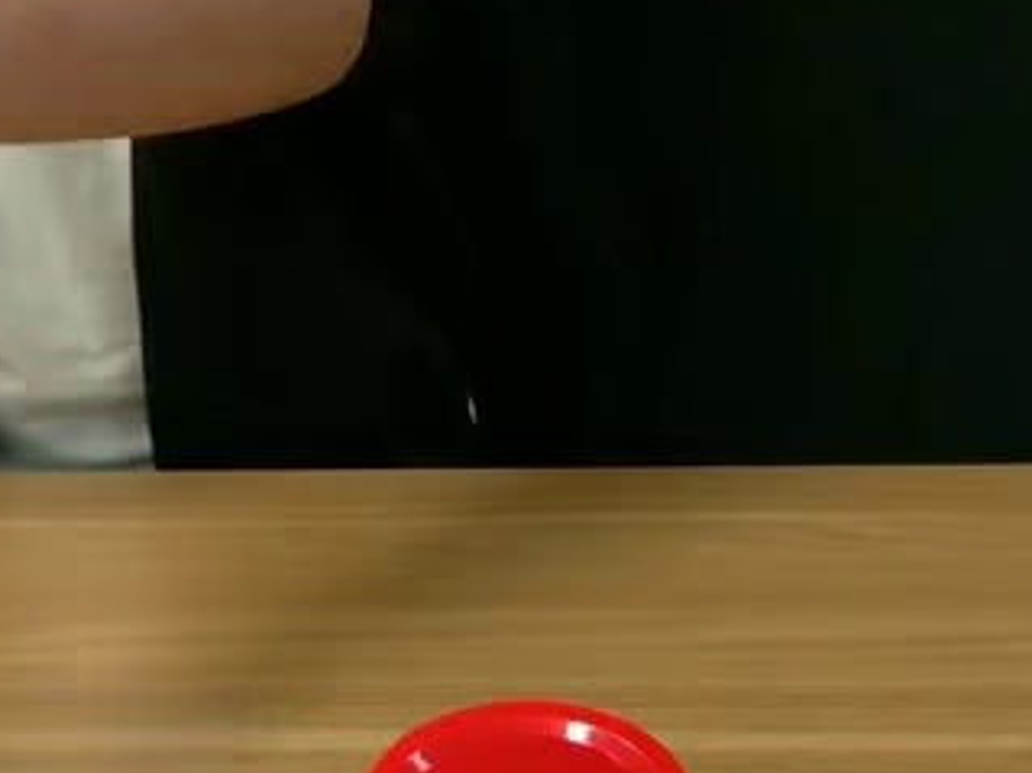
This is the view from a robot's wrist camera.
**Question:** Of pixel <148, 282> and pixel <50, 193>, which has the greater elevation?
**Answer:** Pixel <50, 193>

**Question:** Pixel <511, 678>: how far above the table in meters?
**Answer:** 0.000 m

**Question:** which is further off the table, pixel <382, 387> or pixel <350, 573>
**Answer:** Pixel <382, 387>

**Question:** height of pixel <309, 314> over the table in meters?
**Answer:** 0.078 m

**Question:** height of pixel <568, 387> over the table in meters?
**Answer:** 0.021 m

